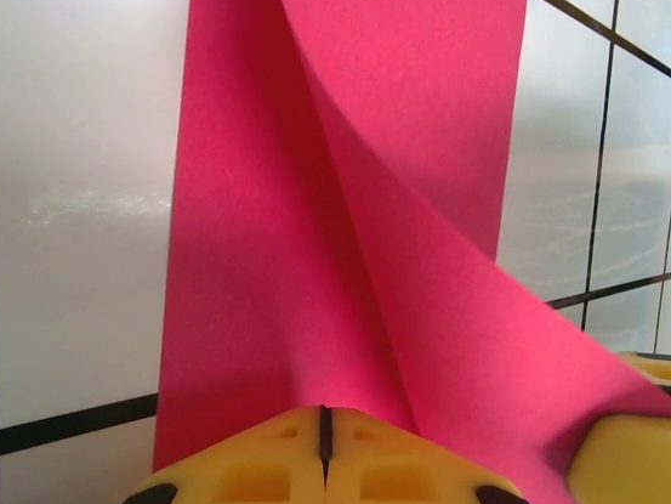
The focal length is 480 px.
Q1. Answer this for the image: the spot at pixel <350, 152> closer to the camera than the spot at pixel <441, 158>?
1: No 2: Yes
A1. 2

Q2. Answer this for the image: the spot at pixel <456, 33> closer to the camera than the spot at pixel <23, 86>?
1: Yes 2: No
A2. 2

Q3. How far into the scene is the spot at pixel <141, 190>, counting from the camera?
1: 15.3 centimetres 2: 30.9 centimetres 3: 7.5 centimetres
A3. 3

